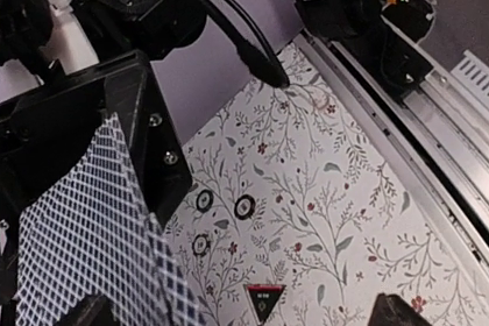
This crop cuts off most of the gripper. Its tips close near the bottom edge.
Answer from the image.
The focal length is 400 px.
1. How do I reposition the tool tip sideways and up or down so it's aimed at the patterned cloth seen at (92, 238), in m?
0.046 m left, then 0.005 m up
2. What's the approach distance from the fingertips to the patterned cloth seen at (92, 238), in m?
approx. 0.023 m
